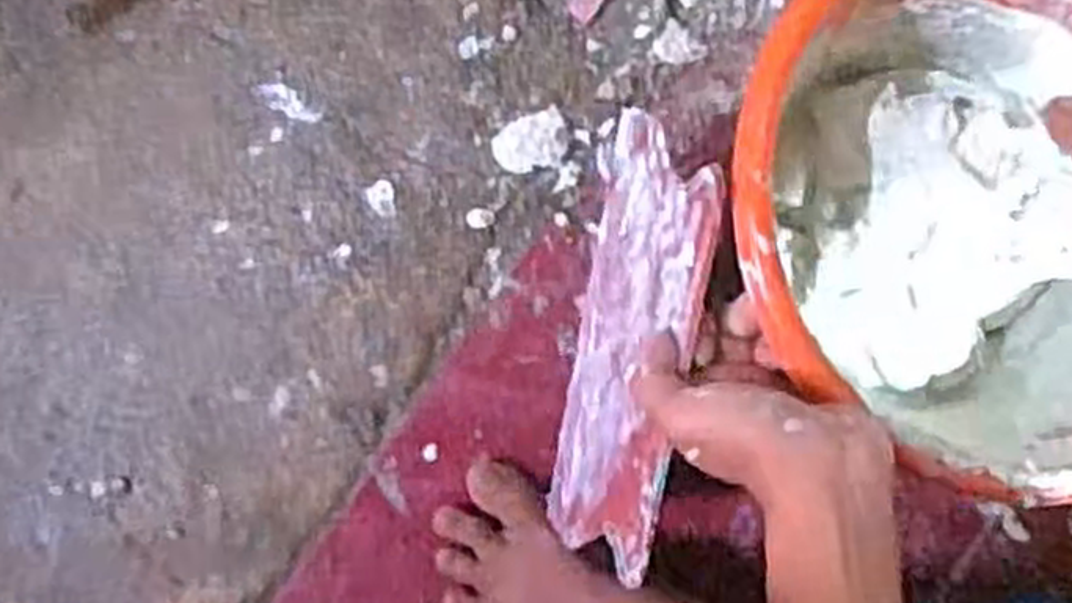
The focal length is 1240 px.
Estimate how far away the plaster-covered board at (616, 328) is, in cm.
57.9
